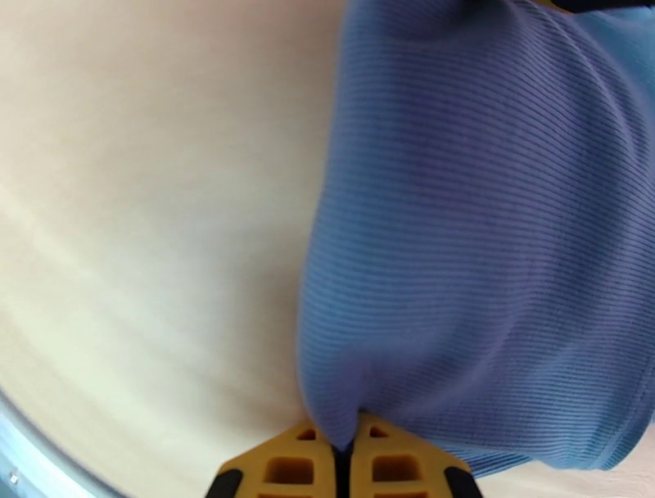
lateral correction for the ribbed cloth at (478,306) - 3 centimeters right.
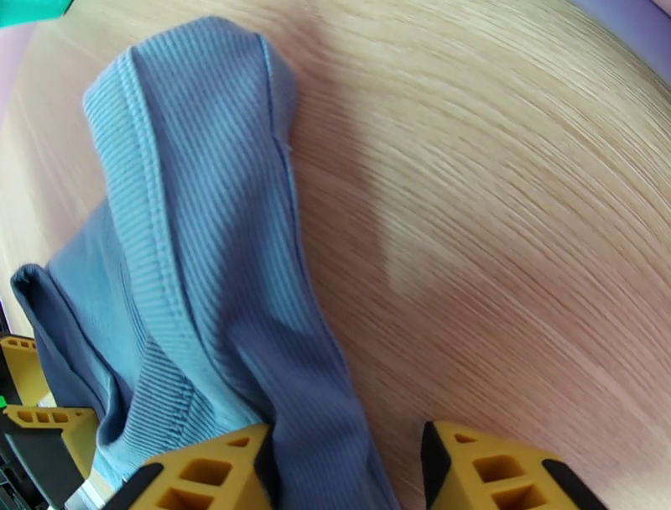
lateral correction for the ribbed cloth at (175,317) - 4 centimeters left.
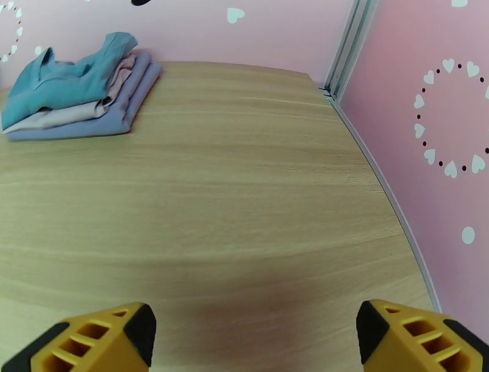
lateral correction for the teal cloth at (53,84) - 25 centimeters left.
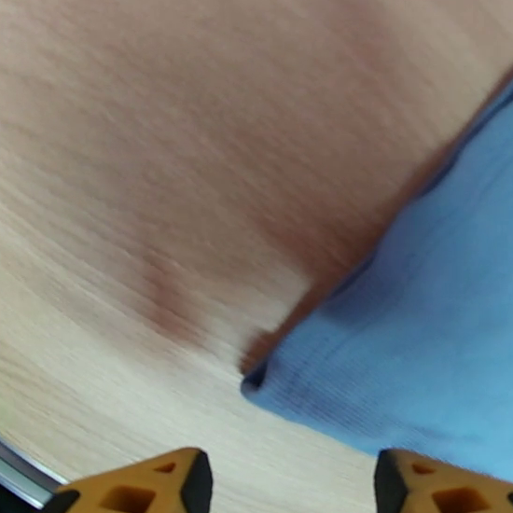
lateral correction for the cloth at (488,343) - 8 centimeters right.
